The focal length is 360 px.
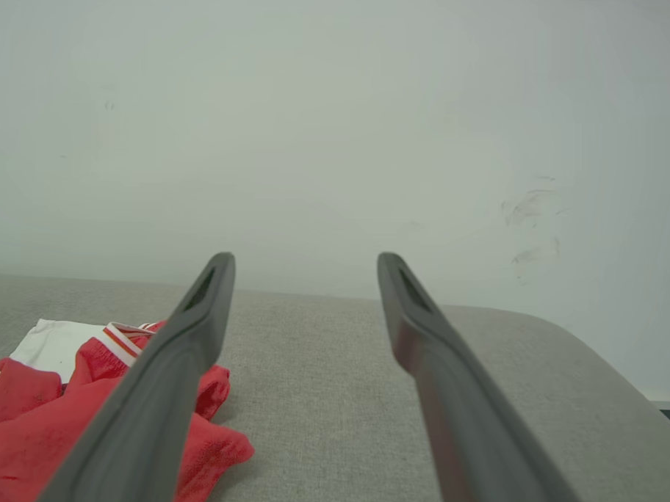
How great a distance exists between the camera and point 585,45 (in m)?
0.568

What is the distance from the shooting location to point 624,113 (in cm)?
60.7

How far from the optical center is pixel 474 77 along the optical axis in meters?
0.582

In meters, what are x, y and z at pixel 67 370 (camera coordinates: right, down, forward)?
(-0.246, 0.111, 0.304)

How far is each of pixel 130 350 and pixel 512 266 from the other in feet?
2.140

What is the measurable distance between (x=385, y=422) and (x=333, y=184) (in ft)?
1.392

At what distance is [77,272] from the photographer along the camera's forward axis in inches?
26.82

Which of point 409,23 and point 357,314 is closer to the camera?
point 357,314

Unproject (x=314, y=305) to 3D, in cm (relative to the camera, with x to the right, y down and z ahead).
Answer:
(-2.8, 7.4, 48.5)

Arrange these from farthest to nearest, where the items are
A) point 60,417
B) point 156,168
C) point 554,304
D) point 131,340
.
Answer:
point 554,304 → point 156,168 → point 131,340 → point 60,417

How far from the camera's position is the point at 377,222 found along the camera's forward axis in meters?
0.660

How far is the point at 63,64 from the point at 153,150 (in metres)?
0.209

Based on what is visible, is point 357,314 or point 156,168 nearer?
point 357,314

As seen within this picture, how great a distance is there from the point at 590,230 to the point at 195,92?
0.738 m

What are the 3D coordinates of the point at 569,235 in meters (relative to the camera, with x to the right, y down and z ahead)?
(0.424, -0.028, 0.677)

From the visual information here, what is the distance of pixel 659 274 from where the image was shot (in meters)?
0.709

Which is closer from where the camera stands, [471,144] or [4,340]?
[4,340]

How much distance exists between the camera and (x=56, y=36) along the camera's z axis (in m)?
0.539

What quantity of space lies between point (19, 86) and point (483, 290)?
93.2 centimetres

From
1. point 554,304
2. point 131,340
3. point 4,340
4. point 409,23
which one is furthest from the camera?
point 554,304

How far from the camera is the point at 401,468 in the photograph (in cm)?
26.6

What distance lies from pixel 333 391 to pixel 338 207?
0.383m

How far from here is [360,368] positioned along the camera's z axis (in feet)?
1.185
